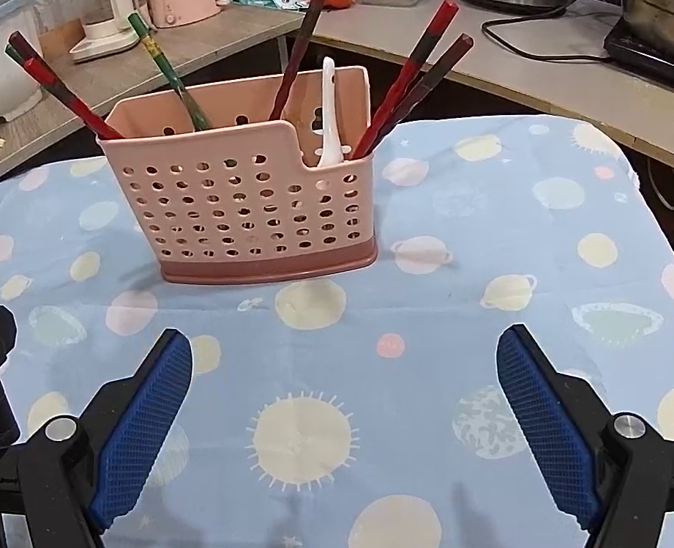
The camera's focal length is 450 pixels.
> Farther one, the spot at pixel (x=543, y=523) or the blue planet-print tablecloth seen at (x=313, y=458)?
blue planet-print tablecloth seen at (x=313, y=458)
> Estimate how far from the lens the spot at pixel (x=627, y=448) is. Use centimeters. Round it. Just the number.
7
> Which is more close to camera, the spot at pixel (x=582, y=92) or the spot at pixel (x=232, y=334)?
spot at pixel (x=232, y=334)
> The spot at pixel (x=242, y=215) or the spot at pixel (x=257, y=519), which one's closer?
spot at pixel (x=257, y=519)
> the spot at pixel (x=279, y=223) further than 50 centimetres from cam
(yes/no)
no
> how far away is the blue planet-print tablecloth seen at (x=313, y=458) from the spot at pixel (x=543, y=523)
Use centimeters. Round it. Just the number.
14
